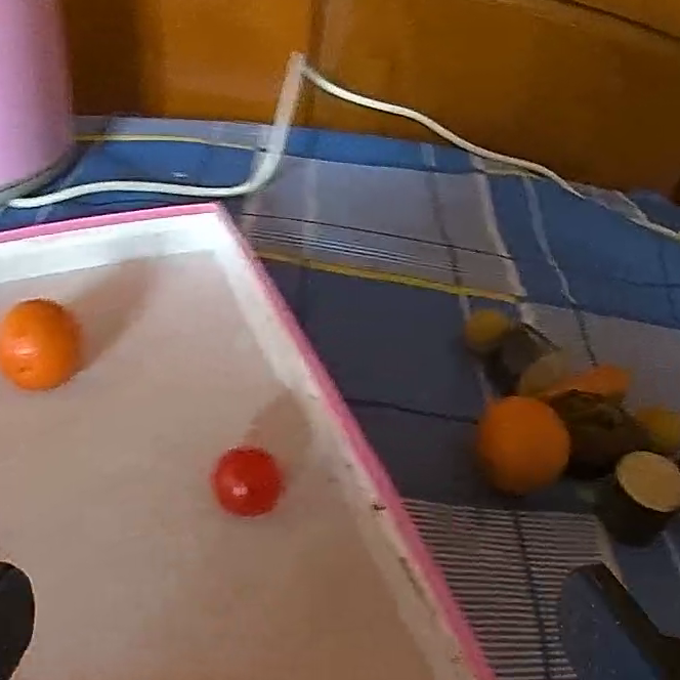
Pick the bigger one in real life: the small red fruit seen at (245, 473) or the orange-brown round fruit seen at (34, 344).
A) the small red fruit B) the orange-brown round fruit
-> B) the orange-brown round fruit
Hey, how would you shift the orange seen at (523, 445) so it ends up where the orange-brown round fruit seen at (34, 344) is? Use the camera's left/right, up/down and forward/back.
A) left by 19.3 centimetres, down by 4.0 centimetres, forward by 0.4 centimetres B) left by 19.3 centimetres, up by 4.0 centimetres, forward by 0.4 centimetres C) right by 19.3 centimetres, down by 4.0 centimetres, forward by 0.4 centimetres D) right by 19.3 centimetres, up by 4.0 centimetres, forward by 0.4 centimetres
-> B) left by 19.3 centimetres, up by 4.0 centimetres, forward by 0.4 centimetres
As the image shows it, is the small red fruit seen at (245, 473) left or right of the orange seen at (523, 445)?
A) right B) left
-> B) left
